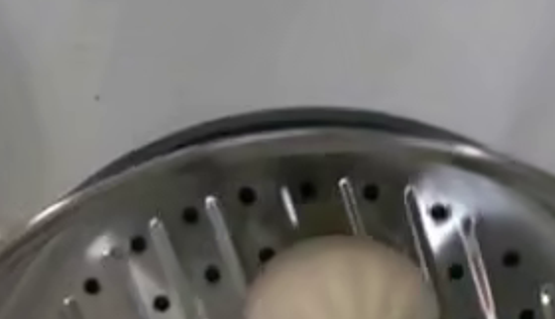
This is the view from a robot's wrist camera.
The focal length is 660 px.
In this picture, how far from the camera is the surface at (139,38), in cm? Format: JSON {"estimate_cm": 38.5}
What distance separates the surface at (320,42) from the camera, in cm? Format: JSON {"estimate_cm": 38.3}
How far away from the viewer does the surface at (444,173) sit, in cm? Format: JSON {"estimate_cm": 24.2}
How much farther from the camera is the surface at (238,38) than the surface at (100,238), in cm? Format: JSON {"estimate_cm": 13.3}
